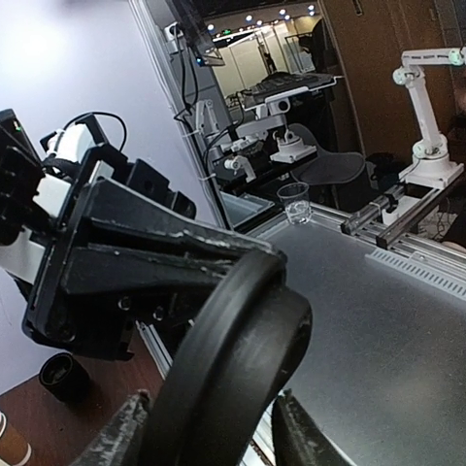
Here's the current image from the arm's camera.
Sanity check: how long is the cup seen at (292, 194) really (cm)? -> My estimate is 11.0 centimetres.
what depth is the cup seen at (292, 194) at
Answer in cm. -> Looks like 87.8 centimetres.
